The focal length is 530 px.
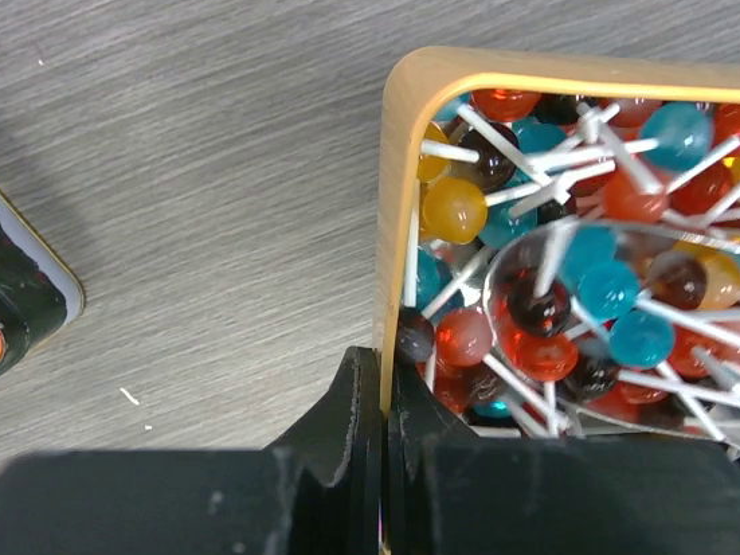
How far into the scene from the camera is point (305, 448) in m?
0.08

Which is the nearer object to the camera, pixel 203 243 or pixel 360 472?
pixel 360 472

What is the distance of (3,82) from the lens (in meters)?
0.22

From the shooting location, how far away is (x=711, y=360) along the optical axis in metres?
0.13

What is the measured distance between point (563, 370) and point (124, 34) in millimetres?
208

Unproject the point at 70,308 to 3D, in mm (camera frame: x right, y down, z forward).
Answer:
(-127, 13, 228)

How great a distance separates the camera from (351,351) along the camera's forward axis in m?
0.14

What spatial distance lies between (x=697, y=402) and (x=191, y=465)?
0.14 meters

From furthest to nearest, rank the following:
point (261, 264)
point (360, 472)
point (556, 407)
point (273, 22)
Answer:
point (261, 264) > point (273, 22) > point (556, 407) > point (360, 472)

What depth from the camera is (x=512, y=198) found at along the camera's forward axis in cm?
13.2

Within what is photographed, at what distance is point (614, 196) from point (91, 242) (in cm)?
21.0

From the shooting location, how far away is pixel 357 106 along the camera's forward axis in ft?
0.74

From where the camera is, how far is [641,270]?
0.13 metres

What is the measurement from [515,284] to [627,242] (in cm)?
3.1

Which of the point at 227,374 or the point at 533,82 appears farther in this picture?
the point at 227,374

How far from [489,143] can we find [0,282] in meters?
0.18

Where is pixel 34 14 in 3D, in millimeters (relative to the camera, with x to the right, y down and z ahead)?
(-131, -102, 214)

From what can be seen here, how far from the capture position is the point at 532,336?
0.431 feet

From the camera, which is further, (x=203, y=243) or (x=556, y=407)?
(x=203, y=243)

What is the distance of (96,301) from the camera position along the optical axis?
240 mm

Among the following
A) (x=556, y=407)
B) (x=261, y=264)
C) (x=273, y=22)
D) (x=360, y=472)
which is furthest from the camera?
(x=261, y=264)

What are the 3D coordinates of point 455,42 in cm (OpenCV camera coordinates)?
(3.6, -9.7, 22.0)

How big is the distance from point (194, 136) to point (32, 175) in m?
0.07
